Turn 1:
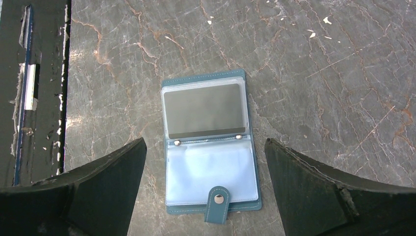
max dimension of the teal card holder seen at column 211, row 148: 6.5 in
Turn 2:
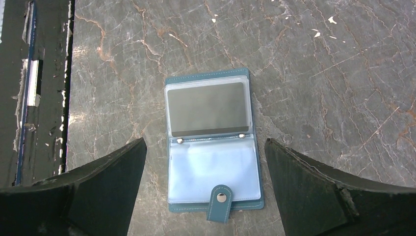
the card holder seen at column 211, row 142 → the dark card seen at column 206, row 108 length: 1.5 in
